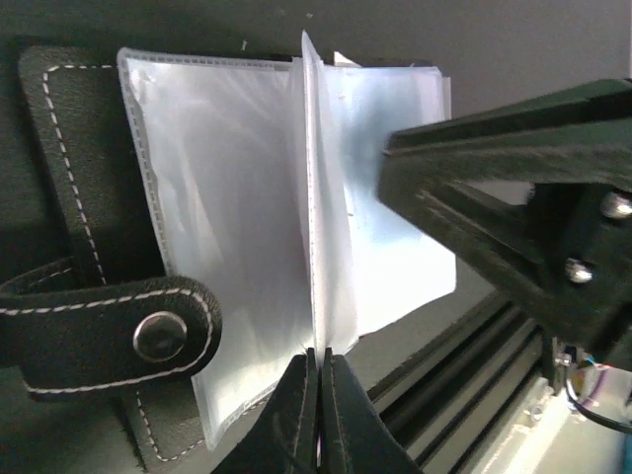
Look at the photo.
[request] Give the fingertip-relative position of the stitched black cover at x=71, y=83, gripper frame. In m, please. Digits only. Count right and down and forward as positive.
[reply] -0.054, -0.066, 0.017
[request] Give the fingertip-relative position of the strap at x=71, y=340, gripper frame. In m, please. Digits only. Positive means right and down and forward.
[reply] -0.045, -0.025, -0.018
